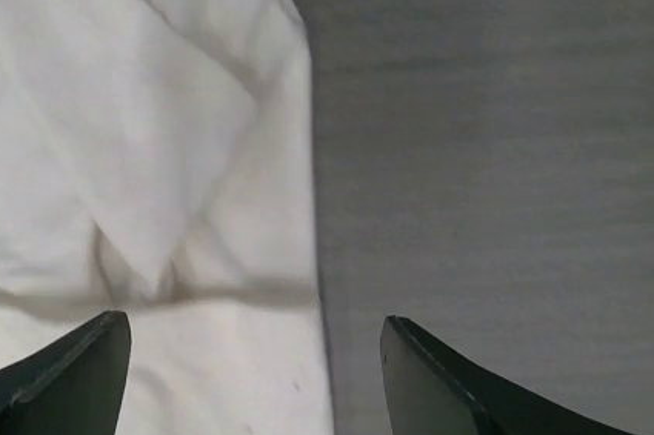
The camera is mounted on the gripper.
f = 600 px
Does the TCP fall short of the cloth at x=50, y=88 after 4 inches along its heading? Yes or no? -> Yes.
Side of the cloth at x=50, y=88 with respect to the end effector: left or right? -> Left.
